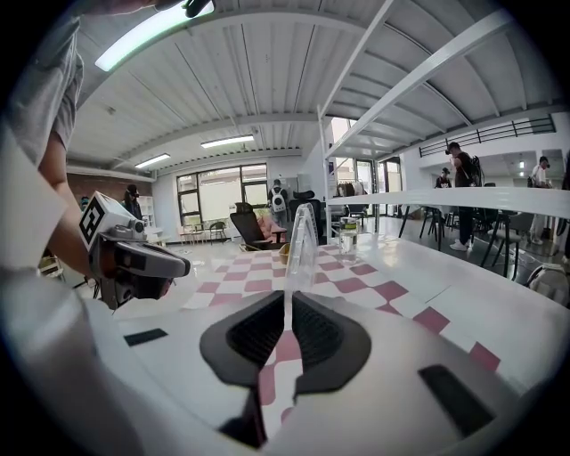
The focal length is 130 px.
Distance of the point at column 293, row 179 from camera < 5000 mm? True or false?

True

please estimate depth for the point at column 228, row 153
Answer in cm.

377.1 cm

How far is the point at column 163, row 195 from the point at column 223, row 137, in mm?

3280 mm

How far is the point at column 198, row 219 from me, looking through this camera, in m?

4.187 m

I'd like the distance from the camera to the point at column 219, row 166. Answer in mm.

3973 mm

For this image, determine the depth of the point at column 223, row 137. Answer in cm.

282.9 cm

